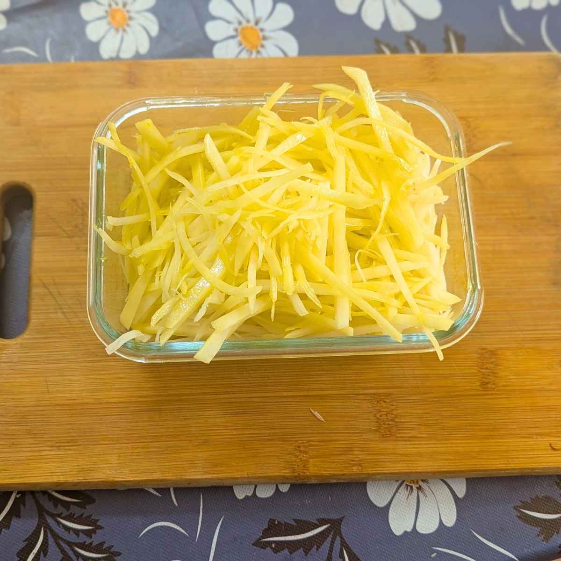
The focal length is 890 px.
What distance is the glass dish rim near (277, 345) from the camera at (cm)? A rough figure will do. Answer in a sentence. The range from the camera to the glass dish rim near (277, 345) is 38 centimetres.
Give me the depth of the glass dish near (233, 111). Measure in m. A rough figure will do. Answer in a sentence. In camera coordinates, the glass dish near (233, 111) has a depth of 0.42 metres.
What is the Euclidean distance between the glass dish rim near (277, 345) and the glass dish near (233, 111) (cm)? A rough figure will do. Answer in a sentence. The direct distance between the glass dish rim near (277, 345) and the glass dish near (233, 111) works out to 11 centimetres.
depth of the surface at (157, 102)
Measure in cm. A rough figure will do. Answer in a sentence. The z-distance from the camera to the surface at (157, 102) is 42 centimetres.
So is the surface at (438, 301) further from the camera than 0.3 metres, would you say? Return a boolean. True
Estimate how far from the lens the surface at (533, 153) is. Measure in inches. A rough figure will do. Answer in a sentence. The surface at (533, 153) lies at roughly 17 inches from the camera.
